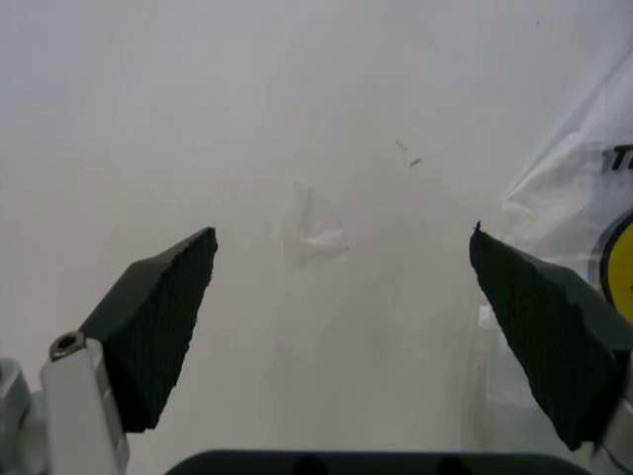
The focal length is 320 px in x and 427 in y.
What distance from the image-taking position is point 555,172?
0.323 m

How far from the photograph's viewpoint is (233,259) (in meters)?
0.372

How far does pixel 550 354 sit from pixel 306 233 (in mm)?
287

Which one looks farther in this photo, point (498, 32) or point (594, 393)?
point (498, 32)

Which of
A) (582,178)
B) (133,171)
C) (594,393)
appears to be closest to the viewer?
(594,393)

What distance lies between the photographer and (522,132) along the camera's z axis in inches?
12.99

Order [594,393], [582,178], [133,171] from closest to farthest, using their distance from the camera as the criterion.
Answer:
1. [594,393]
2. [582,178]
3. [133,171]

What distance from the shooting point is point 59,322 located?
0.399 m

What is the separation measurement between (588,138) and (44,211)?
592mm

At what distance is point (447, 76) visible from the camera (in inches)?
12.80

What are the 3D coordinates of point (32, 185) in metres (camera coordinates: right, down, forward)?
(-0.328, -0.048, 0.369)

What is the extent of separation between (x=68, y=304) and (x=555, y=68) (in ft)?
1.905

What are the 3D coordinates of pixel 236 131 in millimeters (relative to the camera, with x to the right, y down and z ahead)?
(-84, -88, 347)

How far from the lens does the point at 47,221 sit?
37.6 centimetres

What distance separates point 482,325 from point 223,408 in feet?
1.049

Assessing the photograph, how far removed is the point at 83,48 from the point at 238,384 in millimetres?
331

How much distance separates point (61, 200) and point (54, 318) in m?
0.116

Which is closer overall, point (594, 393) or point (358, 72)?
point (594, 393)

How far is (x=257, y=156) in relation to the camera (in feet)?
1.149

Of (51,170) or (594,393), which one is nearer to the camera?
(594,393)

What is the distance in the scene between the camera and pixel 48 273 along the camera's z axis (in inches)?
15.28

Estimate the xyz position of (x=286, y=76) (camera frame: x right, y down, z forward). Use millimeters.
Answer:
(-30, -128, 334)

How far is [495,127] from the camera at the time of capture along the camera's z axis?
1.085 feet
